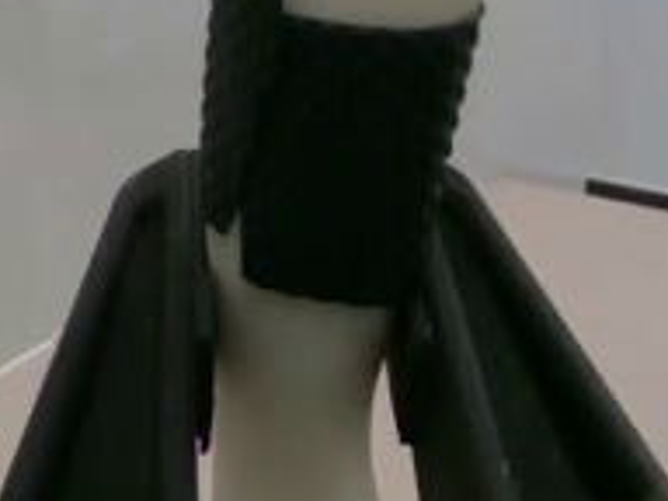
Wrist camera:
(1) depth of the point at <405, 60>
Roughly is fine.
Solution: 9 centimetres.
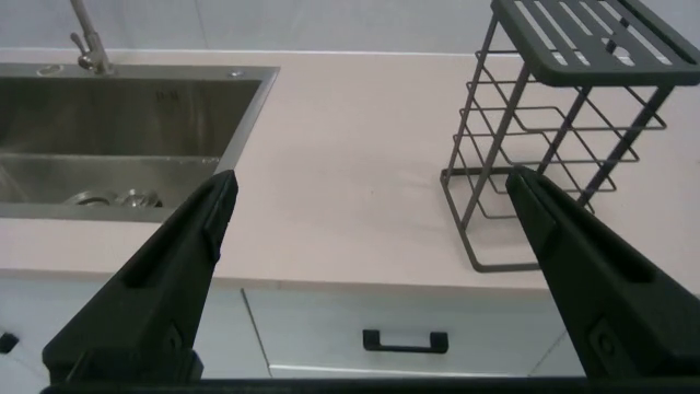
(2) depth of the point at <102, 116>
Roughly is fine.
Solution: 67 centimetres.
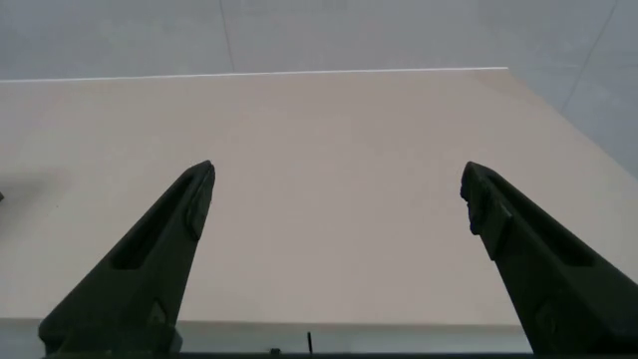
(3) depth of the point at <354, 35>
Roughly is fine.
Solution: 63 centimetres.
